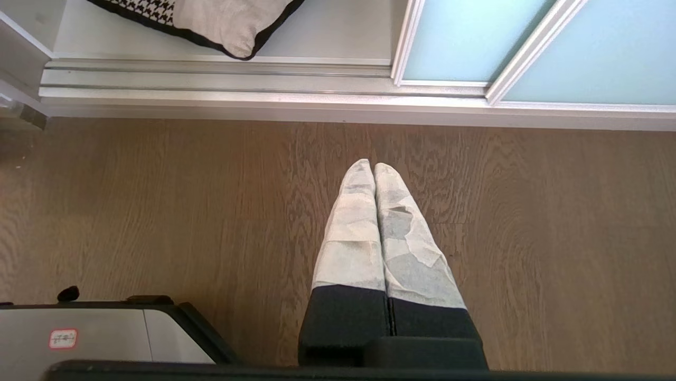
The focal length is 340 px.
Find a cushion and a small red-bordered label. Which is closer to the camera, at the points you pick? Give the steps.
Cushion: at (228, 25), depth ≈ 60.8 cm
Small red-bordered label: at (62, 336), depth ≈ 41.8 cm
Depths: 41.8 < 60.8
Closer to the camera: small red-bordered label
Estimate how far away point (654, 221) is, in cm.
75.3
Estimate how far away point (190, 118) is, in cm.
78.1
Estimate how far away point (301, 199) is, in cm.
74.1
